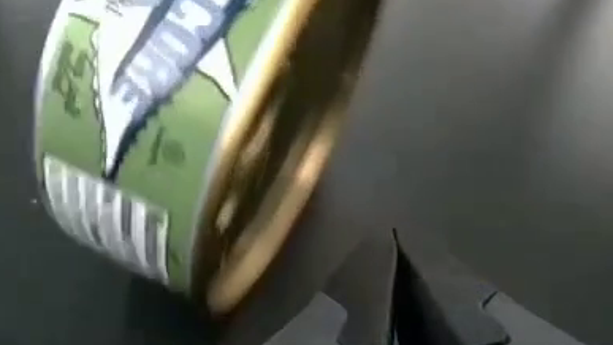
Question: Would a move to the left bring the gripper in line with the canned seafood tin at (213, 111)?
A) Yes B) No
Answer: A

